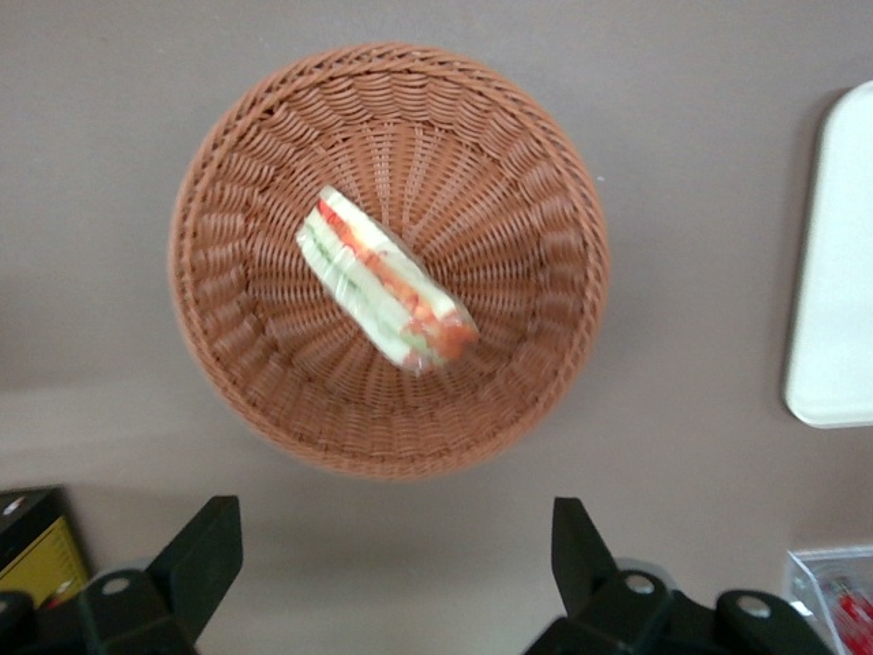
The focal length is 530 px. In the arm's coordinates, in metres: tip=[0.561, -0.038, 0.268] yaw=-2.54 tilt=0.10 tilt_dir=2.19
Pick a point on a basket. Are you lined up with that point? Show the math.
Basket: pixel (217, 272)
Going straight down, the gripper lands at: (415, 365)
Offset right in the image ≈ -0.143 m
Offset up in the image ≈ 0.037 m
Image right, in the arm's axes = (cos(yaw), sin(yaw)) = (cos(-2.54), sin(-2.54)) = (-0.824, -0.566)
Image up, in the arm's axes = (-sin(yaw), cos(yaw)) = (0.566, -0.824)
Move = offset right × image right + offset up × image up = -0.143 × (-0.824, -0.566) + 0.037 × (0.566, -0.824) = (0.139, 0.050) m
Target = tip + move = (0.561, -0.038) + (0.139, 0.050) = (0.700, 0.012) m
Length of the move = √(0.139² + 0.050²) = 0.148 m
Lined up (within 0.02 m)? 0.148 ≥ 0.02, so no
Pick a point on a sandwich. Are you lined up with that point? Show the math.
Sandwich: pixel (386, 280)
Going straight down, the gripper lands at: (415, 365)
Offset right in the image ≈ -0.017 m
Offset up in the image ≈ 0.042 m
Image right, in the arm's axes = (cos(yaw), sin(yaw)) = (cos(-2.54), sin(-2.54)) = (-0.824, -0.566)
Image up, in the arm's axes = (-sin(yaw), cos(yaw)) = (0.566, -0.824)
Move = offset right × image right + offset up × image up = -0.017 × (-0.824, -0.566) + 0.042 × (0.566, -0.824) = (0.038, -0.025) m
Target = tip + move = (0.561, -0.038) + (0.038, -0.025) = (0.599, -0.063) m
Length of the move = √(0.038² + (-0.025)²) = 0.045 m
Lined up (within 0.02 m)? 0.045 ≥ 0.02, so no
